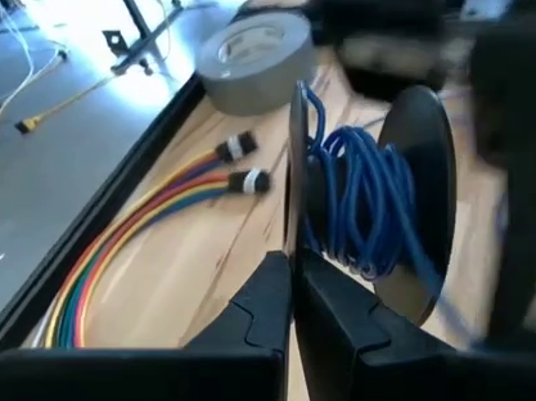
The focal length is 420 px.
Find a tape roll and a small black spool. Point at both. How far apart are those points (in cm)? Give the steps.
Tape roll: at (256, 57), depth ≈ 46.2 cm
Small black spool: at (415, 131), depth ≈ 12.1 cm
Offset in the image plane ≈ 14.6 cm
Depth offset = 46.2 − 12.1 = 34.1 cm
Total distance = √(offset in the image plane² + depth offset²) = √(14.6² + 34.1²) = 37.1 cm
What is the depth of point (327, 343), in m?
0.072
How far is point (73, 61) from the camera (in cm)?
307.9
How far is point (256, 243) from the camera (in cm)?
34.6
